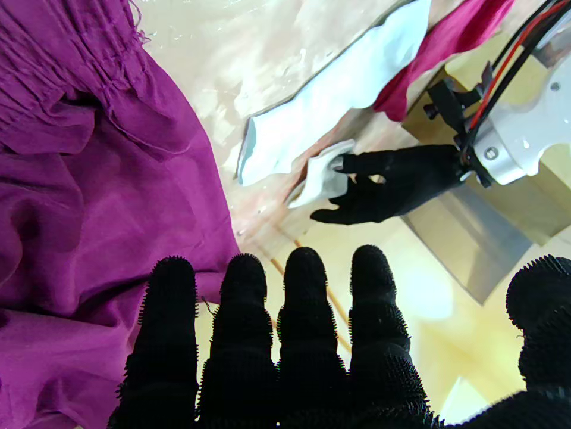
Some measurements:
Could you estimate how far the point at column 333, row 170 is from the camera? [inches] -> 14.4 inches
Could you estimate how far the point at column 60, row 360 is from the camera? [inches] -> 9.3 inches
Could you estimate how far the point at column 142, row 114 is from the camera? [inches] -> 4.5 inches
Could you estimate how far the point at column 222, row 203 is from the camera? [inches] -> 9.8 inches
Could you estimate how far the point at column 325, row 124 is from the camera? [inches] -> 10.6 inches
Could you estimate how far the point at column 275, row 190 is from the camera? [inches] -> 12.6 inches
